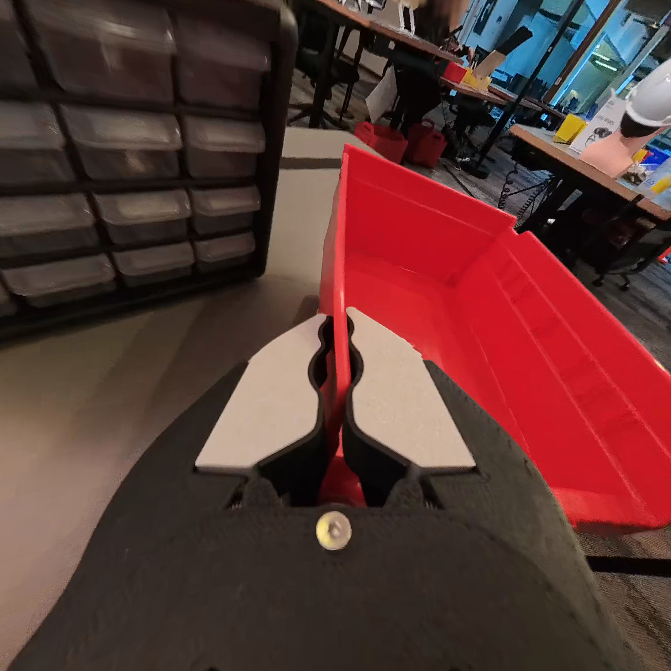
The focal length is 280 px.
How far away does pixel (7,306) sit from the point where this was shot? 19.6 cm
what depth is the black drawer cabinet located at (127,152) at 17.6 cm
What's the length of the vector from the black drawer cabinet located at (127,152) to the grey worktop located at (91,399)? 16.9 cm
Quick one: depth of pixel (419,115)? 296.9 cm
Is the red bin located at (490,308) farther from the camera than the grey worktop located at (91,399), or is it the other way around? the red bin
